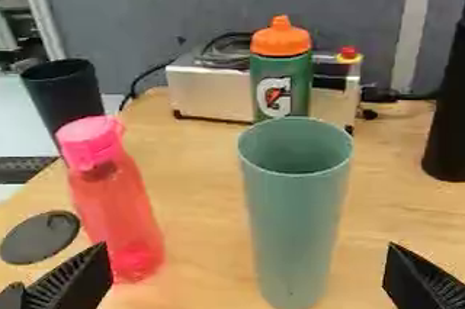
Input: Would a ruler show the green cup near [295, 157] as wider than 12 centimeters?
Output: no
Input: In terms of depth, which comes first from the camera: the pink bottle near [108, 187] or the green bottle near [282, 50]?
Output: the pink bottle
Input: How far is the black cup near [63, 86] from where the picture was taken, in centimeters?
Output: 42.1 centimeters
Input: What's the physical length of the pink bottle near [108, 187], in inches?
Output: 6.8 inches
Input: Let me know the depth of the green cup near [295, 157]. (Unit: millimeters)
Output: 308 millimeters
